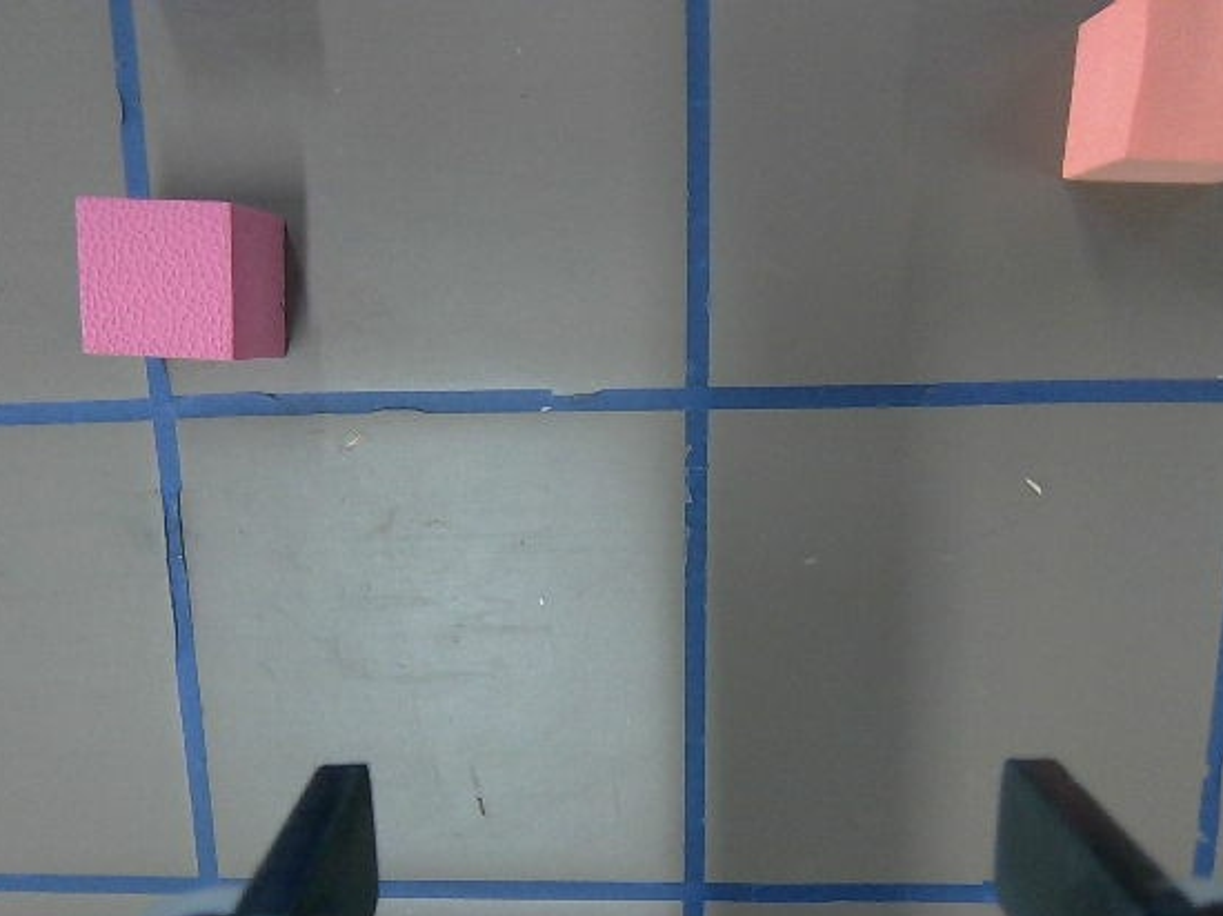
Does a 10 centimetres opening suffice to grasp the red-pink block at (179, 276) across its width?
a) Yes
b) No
a
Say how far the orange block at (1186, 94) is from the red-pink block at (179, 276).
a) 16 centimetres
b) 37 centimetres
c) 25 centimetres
b
